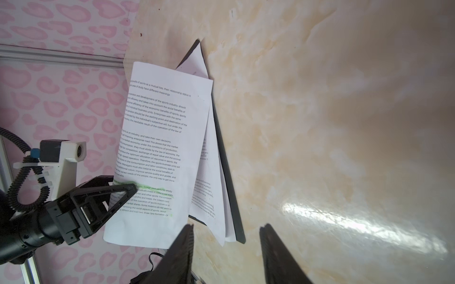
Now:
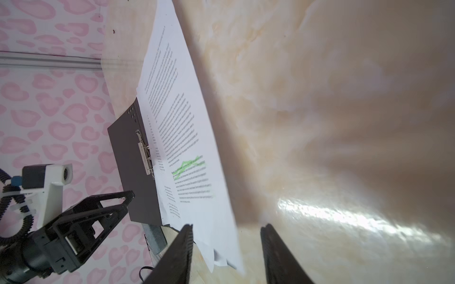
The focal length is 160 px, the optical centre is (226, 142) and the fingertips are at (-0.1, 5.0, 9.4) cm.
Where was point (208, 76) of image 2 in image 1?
[230, 76]
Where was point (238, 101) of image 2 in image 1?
[254, 97]
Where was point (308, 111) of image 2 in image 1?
[310, 104]
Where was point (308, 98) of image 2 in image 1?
[310, 94]
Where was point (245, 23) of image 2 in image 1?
[264, 35]
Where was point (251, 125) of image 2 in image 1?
[264, 116]
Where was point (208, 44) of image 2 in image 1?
[232, 50]
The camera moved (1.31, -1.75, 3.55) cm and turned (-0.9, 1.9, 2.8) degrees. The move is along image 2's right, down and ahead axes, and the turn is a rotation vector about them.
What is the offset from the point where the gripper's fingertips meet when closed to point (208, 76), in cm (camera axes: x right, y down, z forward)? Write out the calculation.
Match in image 1: (230, 76)
Lens distortion: small
Corrected for the turn = (230, 76) rotated by (0.9, -1.9, -2.8) degrees = (221, 73)
Parallax in x = 221 - 208 = 13 px
Pixels from centre = 221 - 226 = -5 px
Depth = (focal length × move right - pixels from centre × move ahead) / parallax = (160 × 1.31 - (-5) × 3.55) / 13 = (209.6 - (-17.75)) / 13 = 227.35 / 13 = 17.5 cm
Right of the camera ≈ -1.9 cm
Down from the camera ≈ -6.8 cm
From the fingertips = (right, down, depth) - fingertips = (-1.9, -6.8, 17.5) - (-0.1, 5.0, 9.4) = (-1.8, -11.8, 8.1) cm
Between the fingers? no
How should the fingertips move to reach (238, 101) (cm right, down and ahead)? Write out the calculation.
Match in image 1: (254, 97)
Lens distortion: small
Corrected for the turn = (254, 97) rotated by (0.9, -1.9, -2.8) degrees = (246, 93)
Parallax in x = 246 - 238 = 8 px, too small to triangulate
Estimated depth ≈ 14.9 cm
Right of the camera ≈ 1.1 cm
Down from the camera ≈ -3.5 cm
From the fingertips = (right, down, depth) - fingertips = (1.1, -3.5, 14.9) - (-0.1, 5.0, 9.4) = (1.2, -8.5, 5.5) cm
Between the fingers? no
